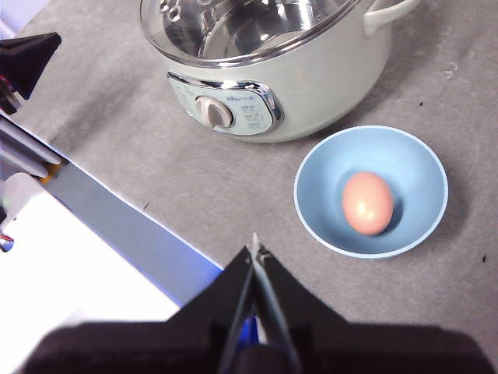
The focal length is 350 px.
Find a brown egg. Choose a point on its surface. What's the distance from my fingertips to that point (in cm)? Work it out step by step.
Where the fingertips would meet: pixel (255, 253), depth: about 13.4 cm
Brown egg: pixel (367, 202), depth: about 30.2 cm
Forward = object depth - fingertip depth = 30.2 - 13.4 = 16.8 cm
Right of the fingertips: about 9.7 cm
Down from the fingertips: about -1.1 cm
Straight-line distance = sqrt(forward^2 + right^2 + down^2) = sqrt(16.8^2 + 9.7^2 + (-1.1)^2) = 19.4 cm
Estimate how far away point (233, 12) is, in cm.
42.4
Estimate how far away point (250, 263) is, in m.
0.112
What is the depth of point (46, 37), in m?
0.374
